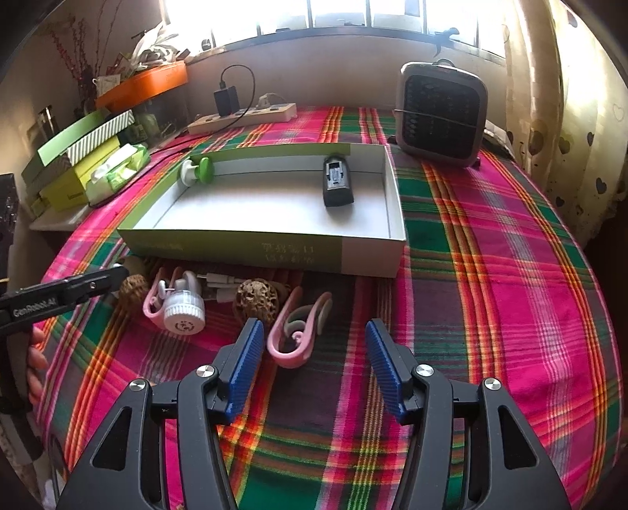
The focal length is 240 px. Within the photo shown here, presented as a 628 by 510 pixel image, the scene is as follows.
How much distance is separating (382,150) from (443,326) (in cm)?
18.1

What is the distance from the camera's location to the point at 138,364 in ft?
0.411

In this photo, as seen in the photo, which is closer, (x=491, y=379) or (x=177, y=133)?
(x=491, y=379)

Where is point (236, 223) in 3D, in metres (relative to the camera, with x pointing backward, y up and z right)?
(-0.209, 0.036, -0.069)

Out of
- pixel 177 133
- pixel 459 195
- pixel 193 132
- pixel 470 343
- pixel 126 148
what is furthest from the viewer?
pixel 177 133

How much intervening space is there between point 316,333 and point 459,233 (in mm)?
150

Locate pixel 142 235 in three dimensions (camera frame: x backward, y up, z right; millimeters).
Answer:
(-168, 24, -144)

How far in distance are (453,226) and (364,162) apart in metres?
0.113

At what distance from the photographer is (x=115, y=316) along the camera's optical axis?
15.2 centimetres

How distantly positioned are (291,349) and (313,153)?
202 mm

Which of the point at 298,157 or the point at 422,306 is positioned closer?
the point at 422,306

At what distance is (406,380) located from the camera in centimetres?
7.0

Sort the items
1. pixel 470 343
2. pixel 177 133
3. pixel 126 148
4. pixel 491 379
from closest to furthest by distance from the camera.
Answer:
pixel 491 379 → pixel 470 343 → pixel 126 148 → pixel 177 133

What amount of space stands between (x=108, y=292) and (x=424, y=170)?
0.345 m

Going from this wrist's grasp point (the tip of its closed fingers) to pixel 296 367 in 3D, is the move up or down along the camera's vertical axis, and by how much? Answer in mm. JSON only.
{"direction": "down", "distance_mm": 21}

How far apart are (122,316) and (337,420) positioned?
0.596ft

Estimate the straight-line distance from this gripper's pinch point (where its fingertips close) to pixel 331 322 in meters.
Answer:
0.016

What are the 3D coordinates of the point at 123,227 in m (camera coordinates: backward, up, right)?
(-0.177, 0.034, -0.179)

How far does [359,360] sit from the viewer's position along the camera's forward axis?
124mm

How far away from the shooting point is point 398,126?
0.857 ft

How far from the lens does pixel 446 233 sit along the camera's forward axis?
0.182 metres

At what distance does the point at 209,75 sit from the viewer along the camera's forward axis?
0.472 metres

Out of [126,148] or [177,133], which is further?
[177,133]

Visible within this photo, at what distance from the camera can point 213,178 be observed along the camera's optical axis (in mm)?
272

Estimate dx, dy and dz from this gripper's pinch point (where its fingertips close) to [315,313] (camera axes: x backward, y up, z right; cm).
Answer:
(-0.1, 0.9, 0.1)

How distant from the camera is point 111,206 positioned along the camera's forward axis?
0.287 m

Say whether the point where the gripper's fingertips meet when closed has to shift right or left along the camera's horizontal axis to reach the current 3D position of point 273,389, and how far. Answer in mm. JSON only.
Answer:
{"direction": "left", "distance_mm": 22}
